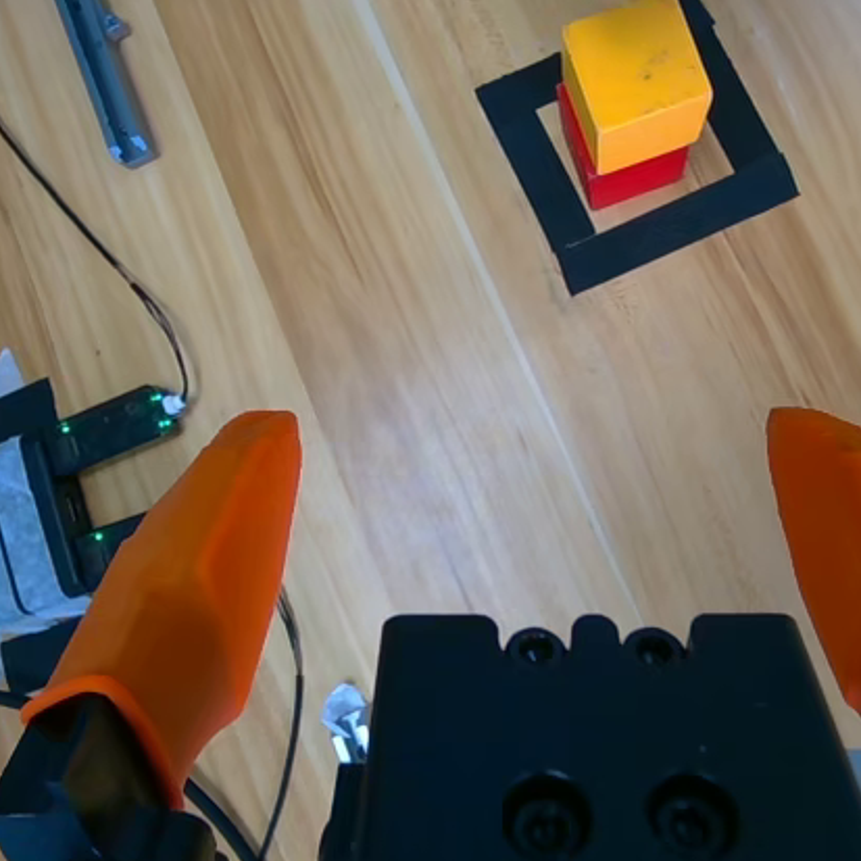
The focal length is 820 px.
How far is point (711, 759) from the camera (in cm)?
7.0
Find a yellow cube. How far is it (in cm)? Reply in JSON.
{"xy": [634, 74], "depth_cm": 26.6}
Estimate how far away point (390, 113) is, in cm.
36.0
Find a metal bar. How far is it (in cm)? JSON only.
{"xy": [96, 30], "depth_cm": 36.6}
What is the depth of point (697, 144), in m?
0.342
